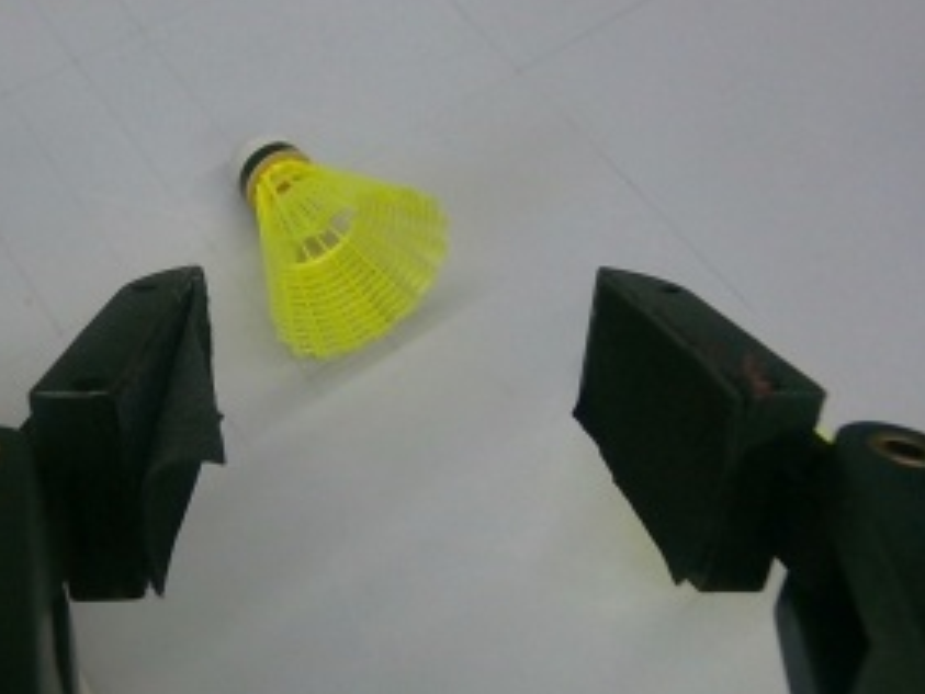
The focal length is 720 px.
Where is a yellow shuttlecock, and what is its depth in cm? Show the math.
Position in the image: (353, 228)
Edges: (264, 256), (443, 212)
Apparent size = √((443 − 264)² + (256 − 212)²) = 184 px
Physical size ≈ 6.0 cm
Distance from the camera = focal length × physical size / apparent size = 720 × 6.0 / 184 = 23.5 cm
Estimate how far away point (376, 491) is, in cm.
23.3
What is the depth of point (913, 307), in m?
0.272
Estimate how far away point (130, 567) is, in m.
0.082
